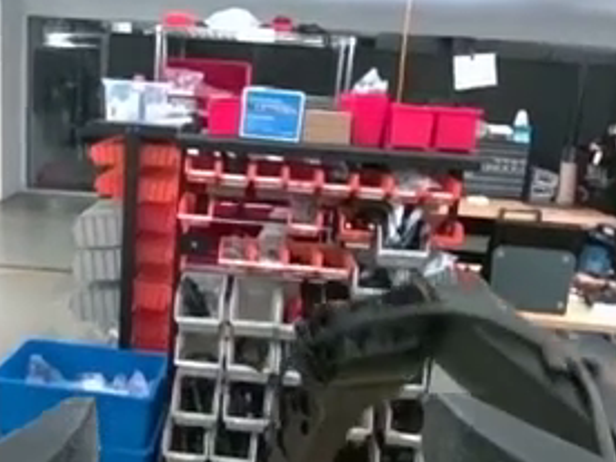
In terms of distance to the camera, which is greater: pixel (224, 329) or pixel (27, 324)? Tell me briefly. Answer: Pixel (27, 324) is the more distant one.
Estimate how far from the lens pixel (231, 451) is. I need it in meters. No need to be exact. Tell me briefly. Answer: Roughly 2.4 meters.
Tell me the distance from the camera to pixel (150, 286). I need it in meters. No need to be exact. Tell me briefly. Answer: 2.6 meters or so.
Is pixel (148, 239) more distant from the camera than 6.3 meters? Answer: Nope
